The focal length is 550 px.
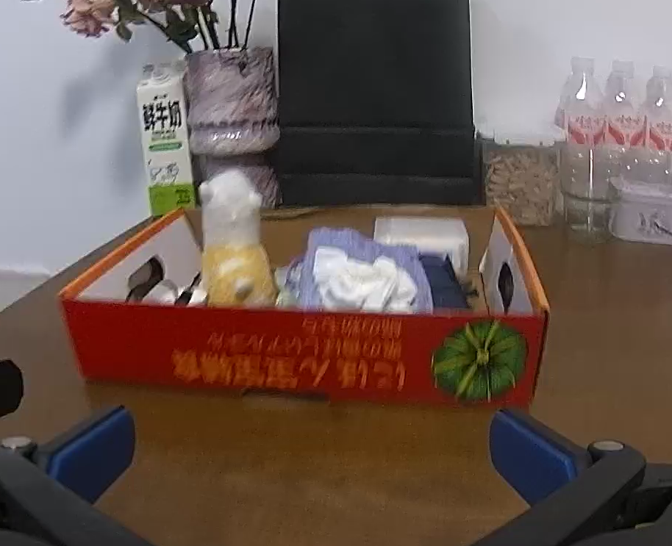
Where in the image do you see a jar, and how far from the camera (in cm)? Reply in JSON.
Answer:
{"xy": [520, 188], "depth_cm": 67.1}

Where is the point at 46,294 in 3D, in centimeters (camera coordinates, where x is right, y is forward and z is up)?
(-32.1, 54.9, -2.3)

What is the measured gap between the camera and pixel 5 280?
1.081m

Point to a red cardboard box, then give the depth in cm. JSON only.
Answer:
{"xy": [306, 353], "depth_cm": 33.8}

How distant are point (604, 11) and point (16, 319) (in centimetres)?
84.2

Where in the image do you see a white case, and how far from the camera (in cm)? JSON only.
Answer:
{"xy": [420, 232], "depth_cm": 48.1}

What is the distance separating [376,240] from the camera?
472mm

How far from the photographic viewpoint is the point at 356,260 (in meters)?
0.420

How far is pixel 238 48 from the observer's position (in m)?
0.676

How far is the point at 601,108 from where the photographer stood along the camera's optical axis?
0.671 m

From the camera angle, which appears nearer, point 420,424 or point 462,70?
point 420,424

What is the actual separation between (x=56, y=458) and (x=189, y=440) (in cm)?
25.1

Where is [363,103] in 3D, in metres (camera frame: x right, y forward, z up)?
(0.036, 0.677, 0.217)

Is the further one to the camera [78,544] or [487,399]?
[487,399]

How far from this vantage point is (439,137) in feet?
2.178

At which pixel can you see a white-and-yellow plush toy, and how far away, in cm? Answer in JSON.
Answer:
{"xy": [234, 243], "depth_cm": 46.1}

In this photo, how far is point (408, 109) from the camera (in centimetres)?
66.4

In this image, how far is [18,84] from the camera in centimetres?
90.0

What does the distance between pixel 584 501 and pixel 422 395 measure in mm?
275

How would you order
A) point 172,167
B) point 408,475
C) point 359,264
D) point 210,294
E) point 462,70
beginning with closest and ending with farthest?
1. point 408,475
2. point 359,264
3. point 210,294
4. point 462,70
5. point 172,167

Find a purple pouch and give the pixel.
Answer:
(359, 251)

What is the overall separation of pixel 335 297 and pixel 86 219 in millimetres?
773
